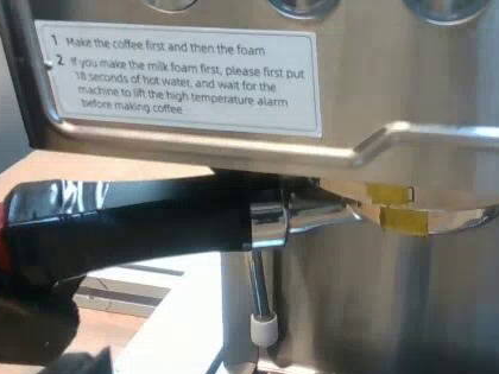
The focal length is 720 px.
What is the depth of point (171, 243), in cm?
22.2
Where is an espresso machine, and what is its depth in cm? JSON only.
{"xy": [496, 279], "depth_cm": 30.6}
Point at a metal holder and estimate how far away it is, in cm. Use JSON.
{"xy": [400, 215], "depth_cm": 21.2}
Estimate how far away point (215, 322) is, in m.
0.41
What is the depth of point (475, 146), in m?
0.16
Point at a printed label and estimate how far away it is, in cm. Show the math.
Pixel: (181, 77)
Opposite edges: (175, 128), (180, 27)
Size in the image = sqrt((180 - 175)**2 + (128 - 27)**2) = 101 px
Physical size ~ 2.5 cm
Distance = focal length * physical size / size in the image = 720 * 2.5 / 101 = 17.8 cm
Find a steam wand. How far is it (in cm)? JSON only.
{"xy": [260, 292], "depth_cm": 33.5}
